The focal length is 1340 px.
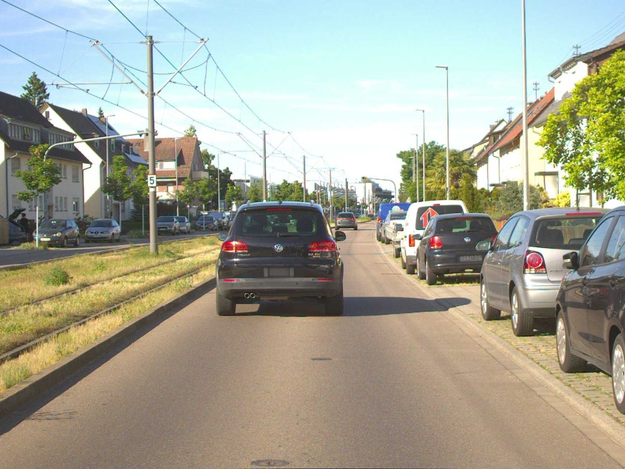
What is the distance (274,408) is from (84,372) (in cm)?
279

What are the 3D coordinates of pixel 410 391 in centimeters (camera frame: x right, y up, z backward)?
(83, -131, -1128)

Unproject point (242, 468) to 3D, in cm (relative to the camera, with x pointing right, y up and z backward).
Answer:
(-42, -137, -792)

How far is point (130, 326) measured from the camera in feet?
54.3

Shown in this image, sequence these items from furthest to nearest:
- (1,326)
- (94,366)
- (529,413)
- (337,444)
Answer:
(1,326) → (94,366) → (529,413) → (337,444)

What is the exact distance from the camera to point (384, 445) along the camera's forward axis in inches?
342

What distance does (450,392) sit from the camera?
1116cm

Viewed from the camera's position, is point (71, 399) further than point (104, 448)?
Yes

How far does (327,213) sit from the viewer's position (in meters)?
18.6

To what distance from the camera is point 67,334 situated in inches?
587

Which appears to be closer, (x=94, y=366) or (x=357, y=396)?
(x=357, y=396)

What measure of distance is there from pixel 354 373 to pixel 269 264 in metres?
6.05

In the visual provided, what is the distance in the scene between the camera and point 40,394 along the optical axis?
10.7 metres

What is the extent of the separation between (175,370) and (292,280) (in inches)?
227

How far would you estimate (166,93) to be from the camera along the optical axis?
43711 mm

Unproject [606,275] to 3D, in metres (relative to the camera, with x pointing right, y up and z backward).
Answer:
(2.21, -0.30, -10.03)

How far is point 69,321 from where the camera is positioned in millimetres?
17661

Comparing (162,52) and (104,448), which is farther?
(162,52)

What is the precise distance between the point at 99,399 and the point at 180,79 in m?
33.5

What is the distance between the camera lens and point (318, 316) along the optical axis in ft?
62.2

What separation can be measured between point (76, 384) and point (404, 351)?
4.00 metres

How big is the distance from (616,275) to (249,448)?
3.26 m

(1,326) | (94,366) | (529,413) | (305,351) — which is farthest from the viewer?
(1,326)
